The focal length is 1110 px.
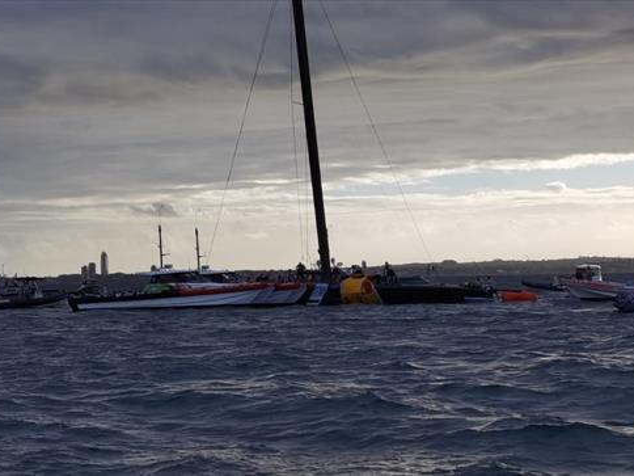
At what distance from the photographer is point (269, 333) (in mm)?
48572

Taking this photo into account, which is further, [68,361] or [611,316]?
[611,316]

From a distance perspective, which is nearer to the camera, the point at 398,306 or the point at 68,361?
the point at 68,361

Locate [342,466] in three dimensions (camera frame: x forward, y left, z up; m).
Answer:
(17.96, -0.41, -3.67)

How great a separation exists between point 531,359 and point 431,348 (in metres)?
5.71

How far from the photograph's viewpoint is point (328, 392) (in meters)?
26.4

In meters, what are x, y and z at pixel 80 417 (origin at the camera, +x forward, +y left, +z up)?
(23.39, 5.04, -3.84)

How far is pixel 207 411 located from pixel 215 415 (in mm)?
636

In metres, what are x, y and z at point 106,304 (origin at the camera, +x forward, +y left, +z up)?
(76.99, 14.74, -4.69)

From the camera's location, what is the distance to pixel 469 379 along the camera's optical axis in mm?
28981

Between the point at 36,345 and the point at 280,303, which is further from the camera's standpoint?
the point at 280,303

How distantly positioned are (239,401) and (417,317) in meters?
35.3

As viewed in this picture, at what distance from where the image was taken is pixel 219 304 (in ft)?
241

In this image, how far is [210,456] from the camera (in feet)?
61.6

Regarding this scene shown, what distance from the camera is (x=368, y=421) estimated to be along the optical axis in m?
22.1

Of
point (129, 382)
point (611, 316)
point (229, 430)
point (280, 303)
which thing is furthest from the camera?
point (280, 303)

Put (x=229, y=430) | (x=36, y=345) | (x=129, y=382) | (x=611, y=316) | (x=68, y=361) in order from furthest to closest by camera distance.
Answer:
(x=611, y=316)
(x=36, y=345)
(x=68, y=361)
(x=129, y=382)
(x=229, y=430)

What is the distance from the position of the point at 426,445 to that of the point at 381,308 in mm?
51833

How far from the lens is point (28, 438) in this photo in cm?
2062

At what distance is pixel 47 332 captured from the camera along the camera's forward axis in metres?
57.0

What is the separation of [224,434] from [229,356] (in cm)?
1683

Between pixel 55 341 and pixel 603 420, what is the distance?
32038mm

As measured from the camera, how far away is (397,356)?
36452mm
